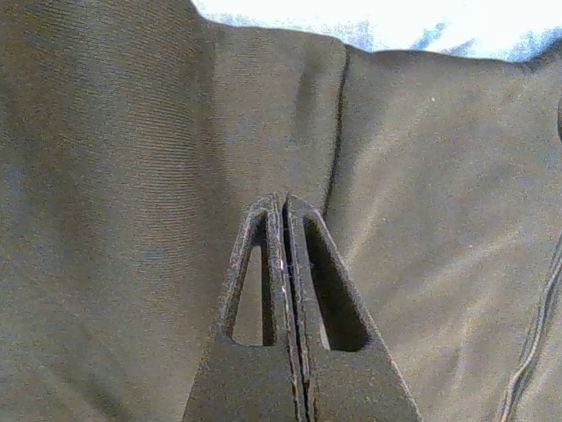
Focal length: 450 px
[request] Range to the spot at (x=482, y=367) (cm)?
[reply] 35.0 cm
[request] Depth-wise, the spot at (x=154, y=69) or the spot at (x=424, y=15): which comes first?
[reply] The spot at (x=154, y=69)
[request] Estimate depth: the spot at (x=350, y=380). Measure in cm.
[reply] 7.1 cm
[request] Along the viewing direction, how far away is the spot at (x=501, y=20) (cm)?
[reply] 28.0 cm
